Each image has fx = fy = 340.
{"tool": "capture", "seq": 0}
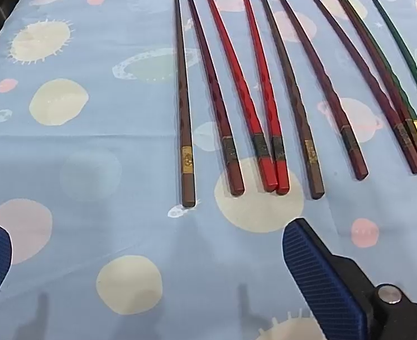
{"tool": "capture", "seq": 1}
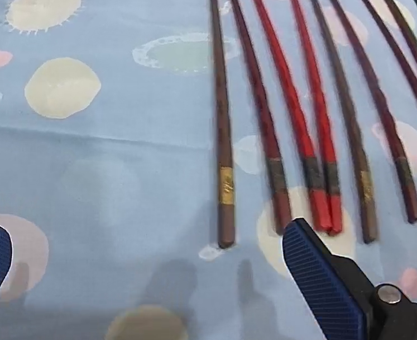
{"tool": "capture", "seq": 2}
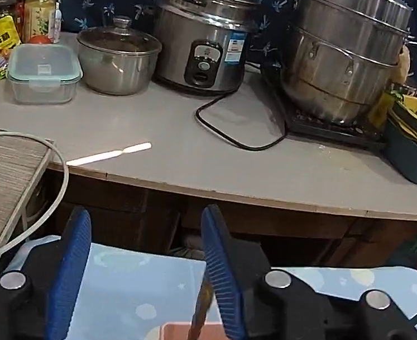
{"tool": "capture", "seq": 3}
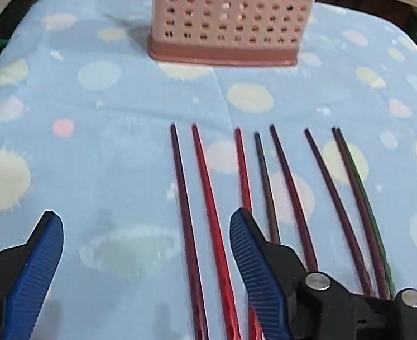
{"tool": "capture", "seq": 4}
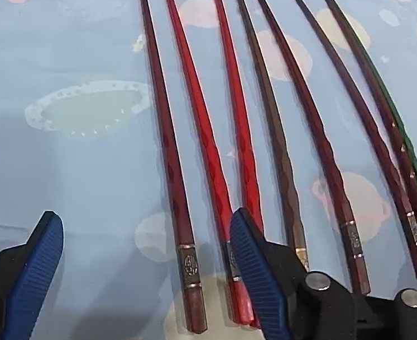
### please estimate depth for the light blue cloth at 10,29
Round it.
Approximately 19cm.

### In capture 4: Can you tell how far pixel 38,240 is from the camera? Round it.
Close to 9cm.

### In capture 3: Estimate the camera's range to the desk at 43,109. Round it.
Close to 29cm.

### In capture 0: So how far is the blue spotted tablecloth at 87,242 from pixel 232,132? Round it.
Approximately 12cm.

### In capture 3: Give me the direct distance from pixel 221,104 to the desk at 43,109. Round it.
Estimated: 17cm.

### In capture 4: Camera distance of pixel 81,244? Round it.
It's about 14cm away.

